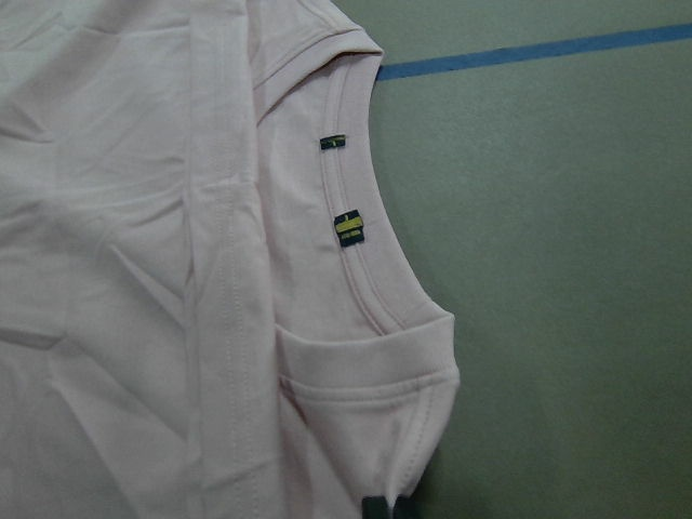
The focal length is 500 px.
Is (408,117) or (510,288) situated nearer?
(510,288)

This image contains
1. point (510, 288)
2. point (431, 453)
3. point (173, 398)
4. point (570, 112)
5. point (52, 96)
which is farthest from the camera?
point (52, 96)

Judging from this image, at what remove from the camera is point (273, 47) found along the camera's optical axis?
28.5 centimetres

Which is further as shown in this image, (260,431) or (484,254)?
(484,254)

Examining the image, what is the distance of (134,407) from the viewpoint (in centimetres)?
20.1

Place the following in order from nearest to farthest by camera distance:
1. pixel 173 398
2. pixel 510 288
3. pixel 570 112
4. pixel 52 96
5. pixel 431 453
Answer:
pixel 431 453 < pixel 173 398 < pixel 510 288 < pixel 570 112 < pixel 52 96

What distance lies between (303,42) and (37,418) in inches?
9.00

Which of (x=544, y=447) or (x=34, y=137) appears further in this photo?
(x=34, y=137)

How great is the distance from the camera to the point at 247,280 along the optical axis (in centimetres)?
21.4

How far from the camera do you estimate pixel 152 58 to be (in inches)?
11.43

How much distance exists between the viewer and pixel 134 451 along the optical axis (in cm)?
19.3

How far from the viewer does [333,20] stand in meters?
0.291

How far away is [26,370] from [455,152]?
0.220m

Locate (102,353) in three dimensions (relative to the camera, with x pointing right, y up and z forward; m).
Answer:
(-0.104, -0.040, 0.212)

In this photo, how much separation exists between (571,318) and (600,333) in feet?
0.042

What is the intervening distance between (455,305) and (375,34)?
0.168m

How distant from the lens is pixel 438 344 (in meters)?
0.188

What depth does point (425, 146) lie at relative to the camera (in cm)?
25.5

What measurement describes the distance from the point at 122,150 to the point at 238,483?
17.9cm

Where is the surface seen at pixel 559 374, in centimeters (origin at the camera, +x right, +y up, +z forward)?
(8.6, -4.7, 20.3)

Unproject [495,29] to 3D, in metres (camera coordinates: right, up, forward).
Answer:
(0.084, 0.129, 0.283)

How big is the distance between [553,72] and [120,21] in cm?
25.6

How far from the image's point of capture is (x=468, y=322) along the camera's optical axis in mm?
213
